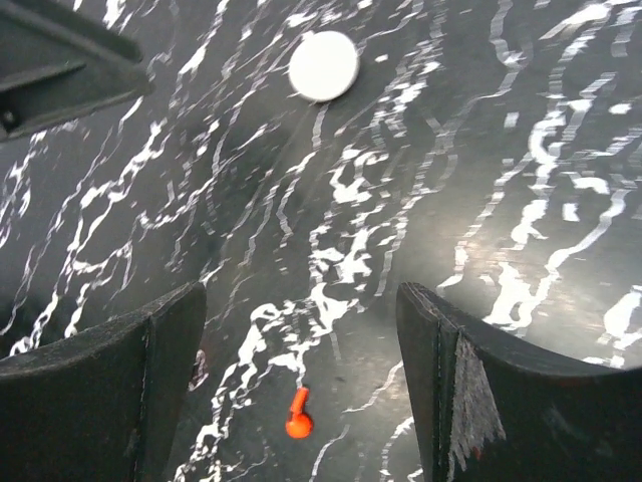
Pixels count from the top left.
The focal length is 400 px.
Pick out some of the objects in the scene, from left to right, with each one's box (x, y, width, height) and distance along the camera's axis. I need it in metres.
- orange plastic spoon: [286, 388, 27, 51], 0.267 m
- white round disc: [288, 31, 71, 71], 0.286 m

